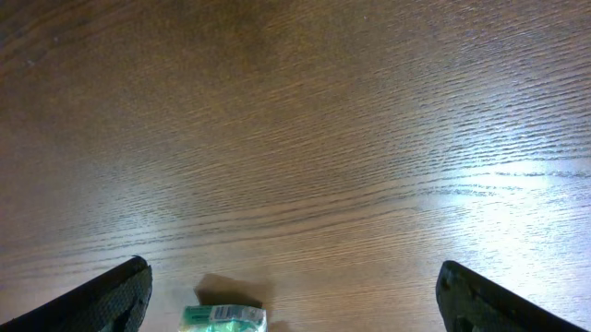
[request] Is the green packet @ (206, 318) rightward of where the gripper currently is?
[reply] No
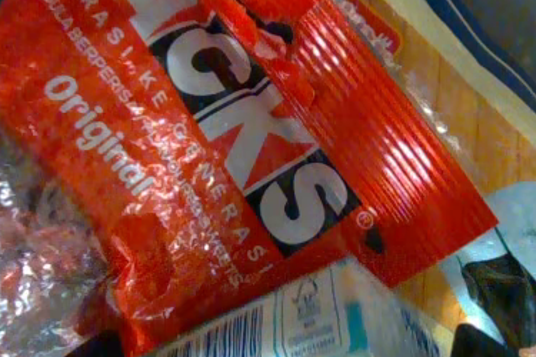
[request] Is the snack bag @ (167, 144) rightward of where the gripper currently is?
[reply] No
